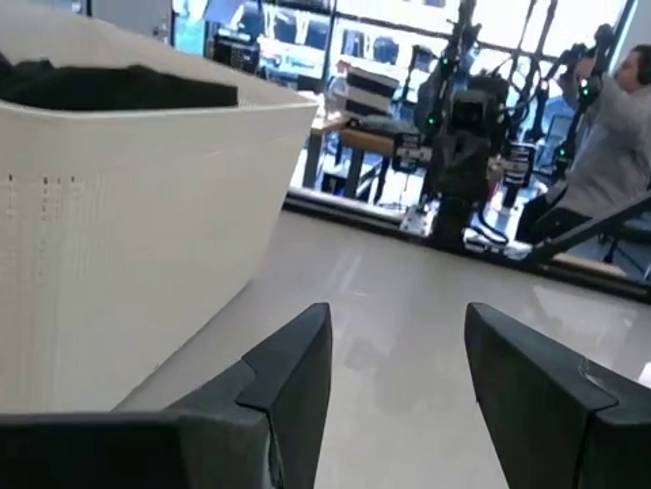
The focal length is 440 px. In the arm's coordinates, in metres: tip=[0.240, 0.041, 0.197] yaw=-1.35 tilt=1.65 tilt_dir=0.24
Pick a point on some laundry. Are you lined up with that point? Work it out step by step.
Laundry: pixel (82, 83)
Going straight down, the gripper lands: below the image
Gap right in the image ≈ -0.269 m
Gap up in the image ≈ 0.308 m
Image right, in the arm's axes = (cos(yaw), sin(yaw)) = (cos(-1.35), sin(-1.35)) = (0.219, -0.976)
Image up, in the arm's axes = (-sin(yaw), cos(yaw)) = (0.976, 0.219)
Move = gap right × image right + gap up × image up = -0.269 × (0.219, -0.976) + 0.308 × (0.976, 0.219) = (0.242, 0.330) m
New position = tip + move = (0.240, 0.041) + (0.242, 0.330) = (0.482, 0.371) m
Length of the move = √(0.242² + 0.330²) = 0.409 m
Lined up (within 0.02 m)? 0.409 ≥ 0.02, so no
